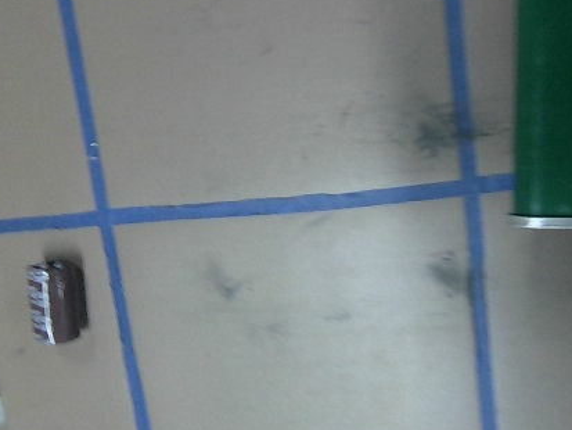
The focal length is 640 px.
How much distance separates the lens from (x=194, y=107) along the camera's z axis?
16.38 inches

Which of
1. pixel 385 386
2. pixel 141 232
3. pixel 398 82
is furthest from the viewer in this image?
pixel 141 232

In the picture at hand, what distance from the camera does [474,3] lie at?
0.365m

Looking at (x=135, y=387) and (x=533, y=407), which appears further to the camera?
(x=135, y=387)

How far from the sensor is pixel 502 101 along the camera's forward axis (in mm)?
368

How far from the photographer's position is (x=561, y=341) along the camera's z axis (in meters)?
0.379

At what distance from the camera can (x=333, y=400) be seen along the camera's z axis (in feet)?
1.382

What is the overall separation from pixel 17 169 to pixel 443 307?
30.0 cm

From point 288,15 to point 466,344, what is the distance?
0.230m

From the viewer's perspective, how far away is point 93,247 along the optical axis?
1.470 feet

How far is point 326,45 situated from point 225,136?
8.5 cm

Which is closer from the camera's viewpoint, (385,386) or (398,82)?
(398,82)

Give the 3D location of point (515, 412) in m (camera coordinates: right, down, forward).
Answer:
(0.147, 0.126, 0.392)

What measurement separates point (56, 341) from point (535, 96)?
0.333 metres

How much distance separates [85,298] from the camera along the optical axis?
455 mm

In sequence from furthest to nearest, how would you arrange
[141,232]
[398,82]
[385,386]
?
[141,232], [385,386], [398,82]

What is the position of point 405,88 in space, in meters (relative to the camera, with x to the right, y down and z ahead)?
(0.071, -0.075, 0.382)

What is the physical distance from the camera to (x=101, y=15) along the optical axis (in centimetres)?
42.3

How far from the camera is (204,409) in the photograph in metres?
0.446

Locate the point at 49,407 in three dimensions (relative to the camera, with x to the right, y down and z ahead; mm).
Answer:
(-173, 141, 476)

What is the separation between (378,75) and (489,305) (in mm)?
156

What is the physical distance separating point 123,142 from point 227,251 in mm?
98
